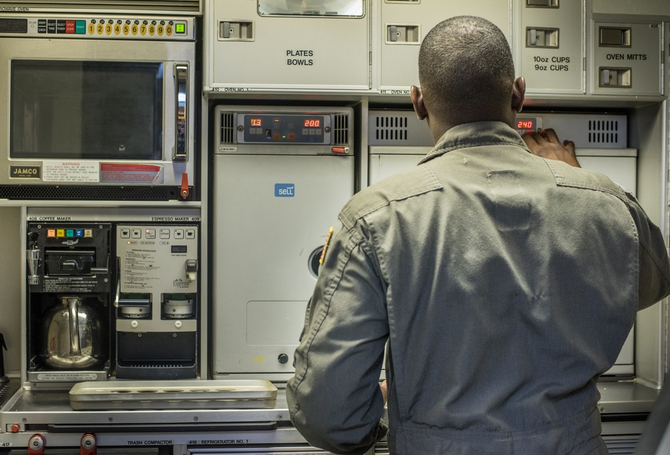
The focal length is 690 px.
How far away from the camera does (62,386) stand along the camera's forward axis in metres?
2.60

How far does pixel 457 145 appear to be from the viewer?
133cm

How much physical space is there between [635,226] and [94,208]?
1966mm

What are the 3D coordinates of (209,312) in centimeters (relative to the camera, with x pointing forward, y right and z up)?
(273, -50, -34)

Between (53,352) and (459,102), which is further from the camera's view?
(53,352)

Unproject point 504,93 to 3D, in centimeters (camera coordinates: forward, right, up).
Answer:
(135, 33, 26)

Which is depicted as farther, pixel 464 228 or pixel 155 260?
pixel 155 260

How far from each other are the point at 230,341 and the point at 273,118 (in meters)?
0.87

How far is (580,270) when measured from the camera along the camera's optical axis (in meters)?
1.27

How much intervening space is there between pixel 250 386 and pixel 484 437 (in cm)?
136

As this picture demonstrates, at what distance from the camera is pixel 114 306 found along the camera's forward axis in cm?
264

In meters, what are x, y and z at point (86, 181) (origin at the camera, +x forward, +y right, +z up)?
(2.58, -0.93, 0.17)

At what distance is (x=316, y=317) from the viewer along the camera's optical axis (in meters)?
1.27

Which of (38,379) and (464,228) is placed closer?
(464,228)

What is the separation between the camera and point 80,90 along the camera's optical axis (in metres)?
2.58

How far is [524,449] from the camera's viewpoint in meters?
1.22

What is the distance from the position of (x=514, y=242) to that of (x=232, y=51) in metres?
1.61

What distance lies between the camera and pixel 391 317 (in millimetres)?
1226

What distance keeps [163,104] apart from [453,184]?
64.2 inches

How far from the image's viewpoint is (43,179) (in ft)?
8.44

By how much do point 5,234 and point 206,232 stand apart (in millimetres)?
954
